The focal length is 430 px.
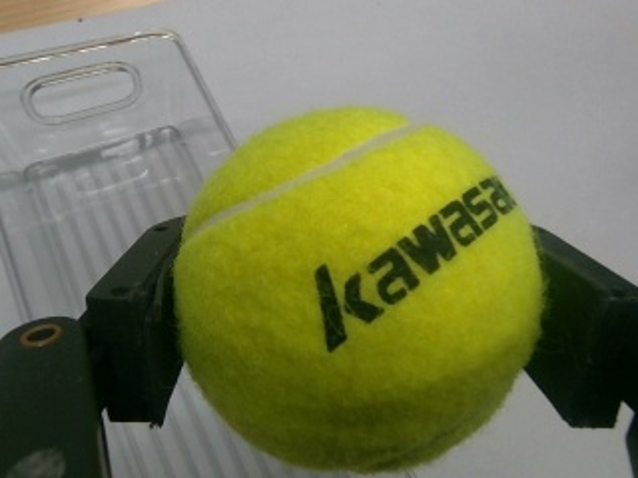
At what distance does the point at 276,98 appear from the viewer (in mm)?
304

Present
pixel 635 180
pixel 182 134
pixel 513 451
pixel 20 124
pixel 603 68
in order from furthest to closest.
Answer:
1. pixel 603 68
2. pixel 635 180
3. pixel 182 134
4. pixel 513 451
5. pixel 20 124

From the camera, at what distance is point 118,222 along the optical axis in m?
0.24

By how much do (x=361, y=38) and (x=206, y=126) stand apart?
5.99 inches

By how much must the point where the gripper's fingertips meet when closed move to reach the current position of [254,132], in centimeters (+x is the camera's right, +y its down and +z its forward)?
(-4.8, -7.4, 17.7)

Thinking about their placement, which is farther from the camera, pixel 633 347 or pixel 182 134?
pixel 182 134

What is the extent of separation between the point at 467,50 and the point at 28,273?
36.2 cm

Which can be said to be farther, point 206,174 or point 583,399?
point 206,174

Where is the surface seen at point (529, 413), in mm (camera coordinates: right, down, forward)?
(122, 102, 258)

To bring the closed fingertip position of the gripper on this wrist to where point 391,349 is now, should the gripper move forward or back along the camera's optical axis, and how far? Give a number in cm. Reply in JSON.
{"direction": "back", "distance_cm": 6.3}

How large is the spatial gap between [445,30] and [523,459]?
327 millimetres

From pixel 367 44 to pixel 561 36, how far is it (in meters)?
0.20

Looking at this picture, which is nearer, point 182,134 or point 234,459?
point 234,459

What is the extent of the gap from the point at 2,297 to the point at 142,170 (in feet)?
0.33

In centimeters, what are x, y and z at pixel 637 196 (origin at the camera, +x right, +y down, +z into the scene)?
(25.0, -3.4, 35.2)

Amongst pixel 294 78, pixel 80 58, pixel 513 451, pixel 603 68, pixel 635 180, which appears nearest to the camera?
pixel 80 58

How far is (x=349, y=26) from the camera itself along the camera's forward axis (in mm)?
347

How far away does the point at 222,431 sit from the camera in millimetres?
217

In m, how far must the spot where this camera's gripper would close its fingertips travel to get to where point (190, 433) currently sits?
0.15

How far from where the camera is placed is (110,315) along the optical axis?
0.07m

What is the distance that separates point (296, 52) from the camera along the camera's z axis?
1.063 ft

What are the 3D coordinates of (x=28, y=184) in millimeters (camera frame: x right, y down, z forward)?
(-165, -31, 237)

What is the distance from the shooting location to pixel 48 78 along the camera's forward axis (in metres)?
0.20

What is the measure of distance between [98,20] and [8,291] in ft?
0.65

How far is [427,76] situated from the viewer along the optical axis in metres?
0.35

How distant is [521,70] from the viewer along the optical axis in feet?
1.24

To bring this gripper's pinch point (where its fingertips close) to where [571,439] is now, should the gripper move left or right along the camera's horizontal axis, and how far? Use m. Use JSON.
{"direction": "right", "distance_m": 0.142}
